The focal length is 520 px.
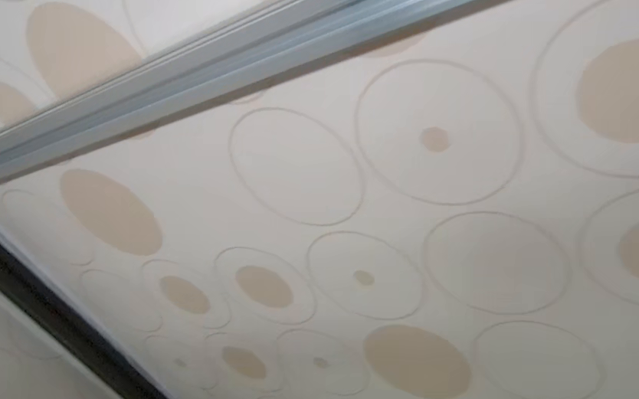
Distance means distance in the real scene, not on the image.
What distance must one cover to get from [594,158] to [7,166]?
44.7 centimetres

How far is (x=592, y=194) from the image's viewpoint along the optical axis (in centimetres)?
28.9

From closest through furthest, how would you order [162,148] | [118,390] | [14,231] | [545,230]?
[545,230] < [162,148] < [14,231] < [118,390]

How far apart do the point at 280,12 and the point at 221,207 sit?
0.712 feet

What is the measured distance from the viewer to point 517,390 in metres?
0.446

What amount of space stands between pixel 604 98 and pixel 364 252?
212 mm

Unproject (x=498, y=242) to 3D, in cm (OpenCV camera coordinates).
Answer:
(12.6, 2.8, 34.6)

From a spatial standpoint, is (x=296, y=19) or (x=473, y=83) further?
(x=473, y=83)

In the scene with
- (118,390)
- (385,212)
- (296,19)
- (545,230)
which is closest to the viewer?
(296,19)

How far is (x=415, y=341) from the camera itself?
18.15 inches

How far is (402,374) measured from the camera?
0.505m

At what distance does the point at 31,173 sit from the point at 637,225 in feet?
1.672

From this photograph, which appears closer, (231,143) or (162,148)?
(231,143)

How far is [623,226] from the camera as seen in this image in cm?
29.6

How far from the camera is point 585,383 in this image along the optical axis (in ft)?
1.325

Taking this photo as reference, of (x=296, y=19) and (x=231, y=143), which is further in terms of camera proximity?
(x=231, y=143)

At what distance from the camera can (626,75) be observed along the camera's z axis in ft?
0.777

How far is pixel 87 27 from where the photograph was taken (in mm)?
358

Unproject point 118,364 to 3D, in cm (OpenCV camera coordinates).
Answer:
(-25.9, 20.4, 72.4)

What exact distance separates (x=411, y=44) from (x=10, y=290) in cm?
57.3

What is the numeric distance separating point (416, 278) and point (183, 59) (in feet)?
0.750

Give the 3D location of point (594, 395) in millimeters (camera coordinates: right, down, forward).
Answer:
(230, 152, 408)

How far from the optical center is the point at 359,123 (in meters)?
0.324
